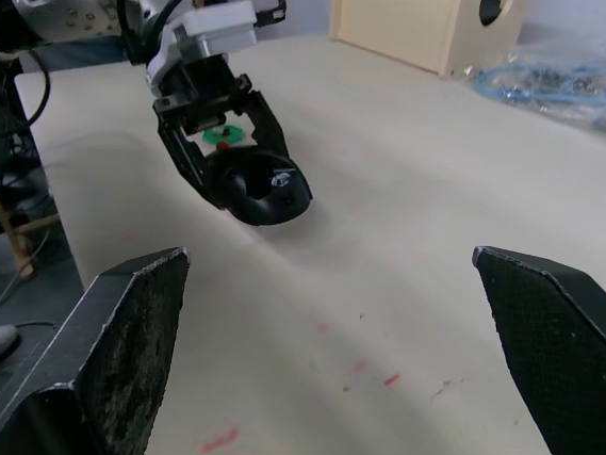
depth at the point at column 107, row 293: 0.067m.
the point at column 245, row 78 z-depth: 0.319m.
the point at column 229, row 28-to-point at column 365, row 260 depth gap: 0.060m.
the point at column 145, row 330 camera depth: 0.073m.
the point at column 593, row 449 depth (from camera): 0.064m.
